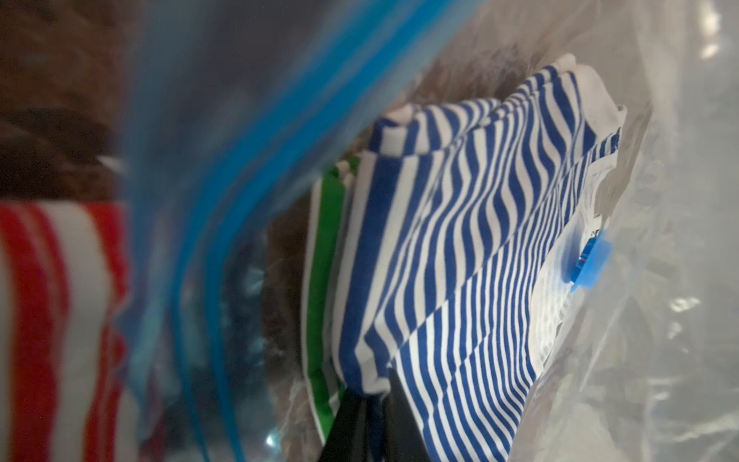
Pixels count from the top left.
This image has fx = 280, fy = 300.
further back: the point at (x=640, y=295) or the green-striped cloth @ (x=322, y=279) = point at (x=640, y=295)
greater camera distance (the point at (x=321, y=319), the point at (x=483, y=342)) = point at (x=483, y=342)
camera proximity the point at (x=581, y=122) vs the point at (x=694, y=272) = point at (x=581, y=122)
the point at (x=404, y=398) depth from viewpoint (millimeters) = 80
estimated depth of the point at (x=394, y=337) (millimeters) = 94
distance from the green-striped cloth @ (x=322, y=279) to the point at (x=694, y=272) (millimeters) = 627
